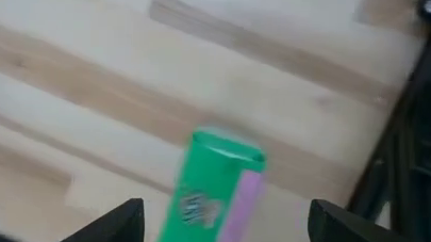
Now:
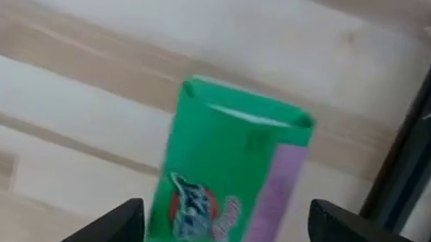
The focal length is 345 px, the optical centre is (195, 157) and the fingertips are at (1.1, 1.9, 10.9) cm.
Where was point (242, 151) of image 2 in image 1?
[220, 174]
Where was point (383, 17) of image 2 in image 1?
[346, 89]
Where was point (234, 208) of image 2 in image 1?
[216, 206]
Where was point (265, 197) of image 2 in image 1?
[236, 202]
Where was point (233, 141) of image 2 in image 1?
[216, 167]
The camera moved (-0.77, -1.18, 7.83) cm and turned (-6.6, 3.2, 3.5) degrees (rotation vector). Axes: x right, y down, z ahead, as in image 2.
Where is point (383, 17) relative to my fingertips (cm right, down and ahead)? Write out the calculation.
Match in image 1: (346, 89)
Lens distortion: small
With the camera's turn undone = (346, 89) rotated by (6.6, -3.2, -3.5) degrees = (322, 40)
Parallax in x = 322 − 383 = -61 px
Pixels from centre = 322 − 195 = 127 px
Depth = (focal length × move right − pixels from centre × move ahead) / parallax = (345 × (-0.77) − 127 × 7.83) / (-61) = (-265.65 − 994.41) / (-61) = -1260.06 / (-61) = 20.7 cm
Right of the camera ≈ 11.4 cm
Down from the camera ≈ -8.5 cm
Offset = (right, down, depth) − fingertips = (11.4, -8.5, 20.7) − (1.1, 1.9, 10.9) = (10.3, -10.4, 9.8) cm
Between the fingers? no
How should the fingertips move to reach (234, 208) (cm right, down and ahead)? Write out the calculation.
Match in image 1: (216, 206)
Lens distortion: small
With the camera's turn undone = (216, 206) rotated by (6.6, -3.2, -3.5) degrees = (198, 165)
Parallax in y = 165 − 208 = -43 px
Pixels from centre = 165 − 157 = 8 px
Depth = (focal length × move down − pixels from centre × move ahead) / parallax = (345 × (-1.18) − 8 × 7.83) / (-43) = (-407.1 − 62.64) / (-43) = -469.74 / (-43) = 10.9 cm
Right of the camera = (x − centre x) × depth / focal length = (234 − 195) × 10.9 / 345 = 1.2 cm
Down from the camera = (y − centre y) × depth / focal length = (208 − 157) × 10.9 / 345 = 1.6 cm
Offset = (right, down, depth) − fingertips = (1.2, 1.6, 10.9) − (1.1, 1.9, 10.9) = (0.1, -0.3, 0.0) cm
Between the fingers? yes
